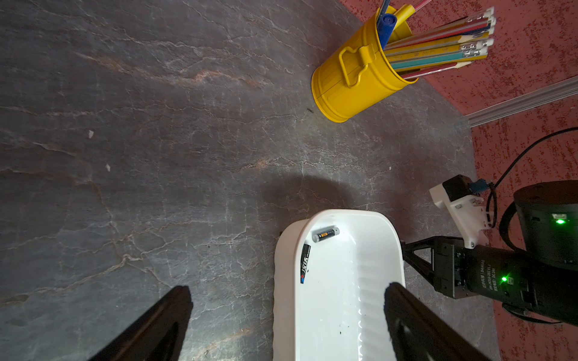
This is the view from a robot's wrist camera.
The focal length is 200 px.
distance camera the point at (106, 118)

Around 17.6 cm.

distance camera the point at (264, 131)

Around 25.8 cm.

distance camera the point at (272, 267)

Around 23.5 cm.

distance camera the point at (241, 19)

Around 26.7 cm.

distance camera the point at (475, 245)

Around 25.6 cm.

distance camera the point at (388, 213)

Around 36.6 cm.

